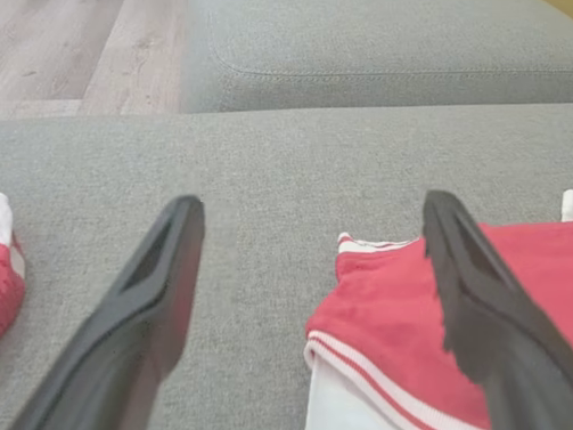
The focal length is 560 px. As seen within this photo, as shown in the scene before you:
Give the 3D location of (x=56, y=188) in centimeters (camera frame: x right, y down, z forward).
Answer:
(-14.3, -1.7, 35.0)

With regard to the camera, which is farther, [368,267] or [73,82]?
[73,82]

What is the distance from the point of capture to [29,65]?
1.382m

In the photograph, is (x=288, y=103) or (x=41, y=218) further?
(x=288, y=103)

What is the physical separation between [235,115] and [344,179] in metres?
0.135

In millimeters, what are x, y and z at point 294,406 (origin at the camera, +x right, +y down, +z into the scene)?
(3, 76, 229)

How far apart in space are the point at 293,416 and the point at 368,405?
0.150 feet

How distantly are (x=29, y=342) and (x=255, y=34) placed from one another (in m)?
0.486

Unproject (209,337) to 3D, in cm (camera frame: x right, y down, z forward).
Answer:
(-3.4, 5.4, 25.5)

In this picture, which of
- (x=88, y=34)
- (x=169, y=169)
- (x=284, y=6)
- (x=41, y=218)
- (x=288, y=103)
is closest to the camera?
(x=41, y=218)

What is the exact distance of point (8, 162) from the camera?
37.9cm

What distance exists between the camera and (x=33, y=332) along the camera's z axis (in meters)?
0.258

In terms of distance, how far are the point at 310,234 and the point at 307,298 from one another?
0.155 ft

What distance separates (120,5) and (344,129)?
161.2cm

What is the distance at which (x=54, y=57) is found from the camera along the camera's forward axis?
4.673ft

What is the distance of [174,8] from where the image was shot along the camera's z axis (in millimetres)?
1800

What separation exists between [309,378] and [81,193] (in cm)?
19.0

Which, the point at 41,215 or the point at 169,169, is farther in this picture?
the point at 169,169

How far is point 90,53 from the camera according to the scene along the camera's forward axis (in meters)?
1.461

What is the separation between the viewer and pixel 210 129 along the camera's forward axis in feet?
1.390

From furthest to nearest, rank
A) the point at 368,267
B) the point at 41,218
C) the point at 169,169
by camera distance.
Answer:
the point at 169,169 → the point at 41,218 → the point at 368,267

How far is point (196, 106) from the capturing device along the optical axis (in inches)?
25.73

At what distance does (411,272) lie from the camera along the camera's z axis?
24.3 centimetres
